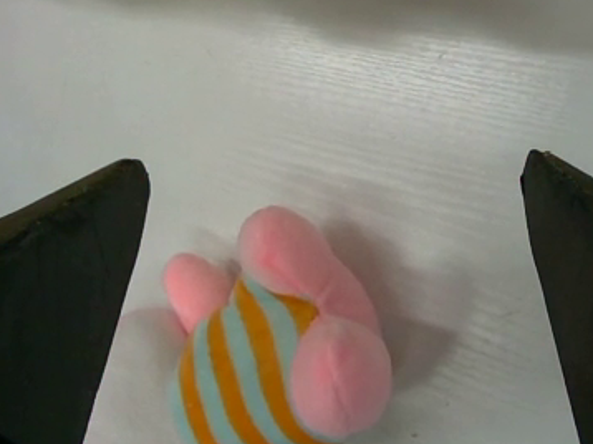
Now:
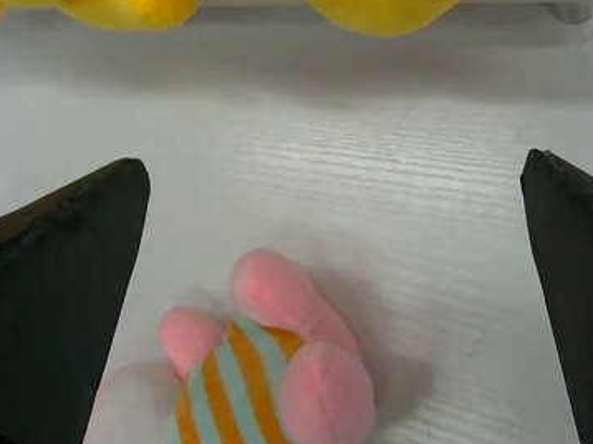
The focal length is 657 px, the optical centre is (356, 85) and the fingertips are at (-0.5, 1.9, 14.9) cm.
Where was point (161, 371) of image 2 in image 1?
[165, 322]
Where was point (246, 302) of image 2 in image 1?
[256, 266]
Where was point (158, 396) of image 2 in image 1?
[160, 352]
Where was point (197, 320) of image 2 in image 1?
[204, 270]
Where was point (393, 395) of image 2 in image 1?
[412, 360]
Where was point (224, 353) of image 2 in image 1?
[231, 317]
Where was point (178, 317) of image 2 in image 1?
[183, 265]
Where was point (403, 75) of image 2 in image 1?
[440, 12]
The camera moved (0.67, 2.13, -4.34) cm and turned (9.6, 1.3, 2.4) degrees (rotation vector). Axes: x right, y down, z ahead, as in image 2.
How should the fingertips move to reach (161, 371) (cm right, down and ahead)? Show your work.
Same point in image 1: (165, 322)
Lens distortion: small
With the camera's turn undone = (165, 322) rotated by (-9.6, -1.3, -2.4) degrees = (146, 467)
Shift in y = 467 - 371 = 96 px
Pixels from centre = 467 - 85 = 382 px
Depth = (focal length * move down - pixels from centre * move ahead) / shift = (657 * 2.13 - 382 * (-4.34)) / 96 = (1399.41 - (-1657.88)) / 96 = 3057.29 / 96 = 31.8 cm
Right of the camera = (x - centre x) * depth / focal length = (161 - 356) * 31.8 / 657 = -9.4 cm
Down from the camera = (y - centre y) * depth / focal length = (371 - 85) * 31.8 / 657 = 13.8 cm
Offset = (right, down, depth) - fingertips = (-9.4, 13.8, 31.8) - (-0.5, 1.9, 14.9) = (-8.9, 11.9, 16.9) cm
Between the fingers? no
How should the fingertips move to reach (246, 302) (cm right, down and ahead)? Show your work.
Same point in image 1: (256, 266)
Lens distortion: small
With the camera's turn undone = (256, 266) rotated by (-9.6, -1.3, -2.4) degrees = (244, 397)
Shift in y = 397 - 302 = 95 px
Pixels from centre = 397 - 85 = 312 px
Depth = (focal length * move down - pixels from centre * move ahead) / shift = (657 * 2.13 - 312 * (-4.34)) / 95 = (1399.41 - (-1354.08)) / 95 = 2753.49 / 95 = 29.0 cm
Right of the camera = (x - centre x) * depth / focal length = (246 - 356) * 29.0 / 657 = -4.9 cm
Down from the camera = (y - centre y) * depth / focal length = (302 - 85) * 29.0 / 657 = 9.6 cm
Offset = (right, down, depth) - fingertips = (-4.9, 9.6, 29.0) - (-0.5, 1.9, 14.9) = (-4.4, 7.7, 14.1) cm
Between the fingers? no
